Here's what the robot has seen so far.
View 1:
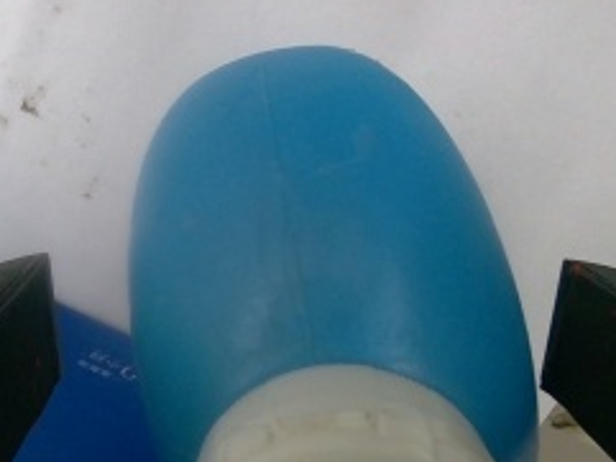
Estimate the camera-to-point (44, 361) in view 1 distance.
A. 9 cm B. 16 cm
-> A. 9 cm
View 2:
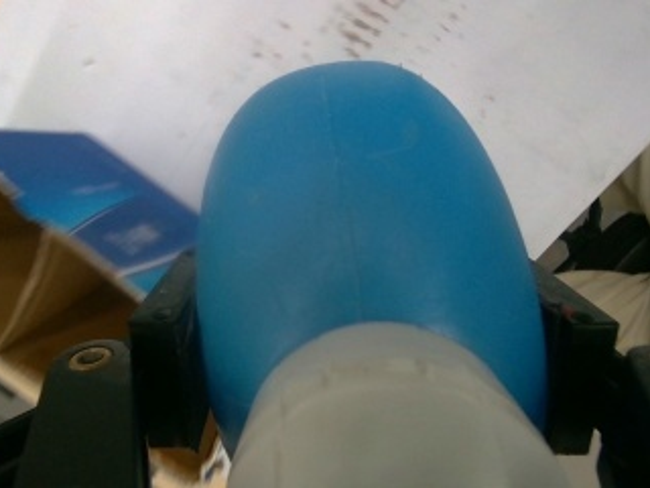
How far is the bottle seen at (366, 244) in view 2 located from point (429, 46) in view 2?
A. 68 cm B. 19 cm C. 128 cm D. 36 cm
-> D. 36 cm
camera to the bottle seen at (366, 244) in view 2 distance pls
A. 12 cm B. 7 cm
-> B. 7 cm
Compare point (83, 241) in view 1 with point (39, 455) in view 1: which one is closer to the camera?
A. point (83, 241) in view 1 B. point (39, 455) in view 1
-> B. point (39, 455) in view 1
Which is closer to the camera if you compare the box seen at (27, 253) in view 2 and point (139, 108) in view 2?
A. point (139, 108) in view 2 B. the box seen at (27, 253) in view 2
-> B. the box seen at (27, 253) in view 2
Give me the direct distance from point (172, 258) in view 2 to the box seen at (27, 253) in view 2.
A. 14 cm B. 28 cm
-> A. 14 cm
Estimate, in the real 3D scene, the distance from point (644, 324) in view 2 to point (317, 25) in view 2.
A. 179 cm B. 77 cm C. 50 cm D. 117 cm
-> C. 50 cm
